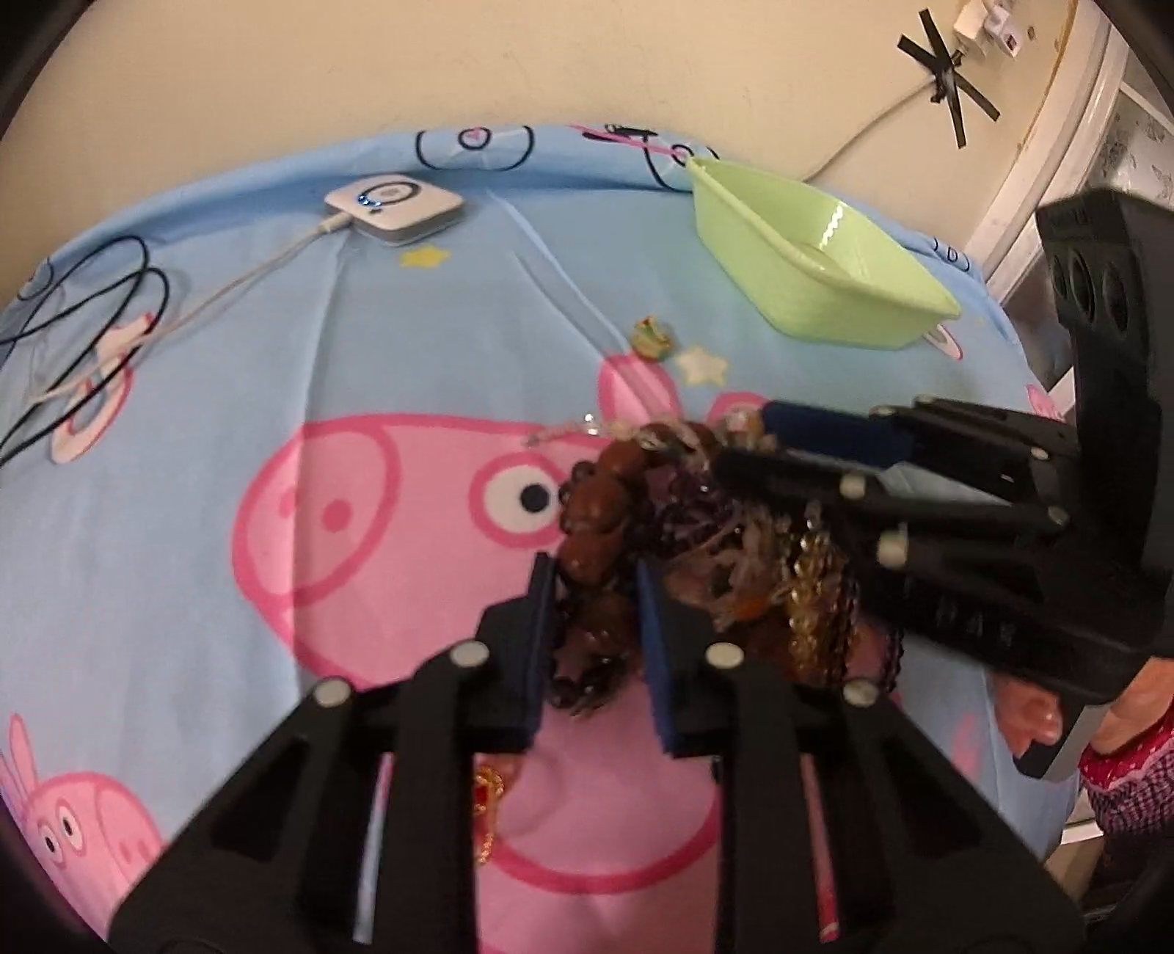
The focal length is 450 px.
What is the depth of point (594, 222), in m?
0.255
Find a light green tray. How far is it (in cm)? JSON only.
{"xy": [817, 266], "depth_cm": 17.7}
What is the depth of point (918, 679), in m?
0.129
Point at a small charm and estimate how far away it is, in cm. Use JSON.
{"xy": [650, 339], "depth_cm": 19.1}
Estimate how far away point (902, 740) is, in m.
0.049
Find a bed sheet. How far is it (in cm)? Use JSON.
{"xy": [295, 498], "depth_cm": 12.7}
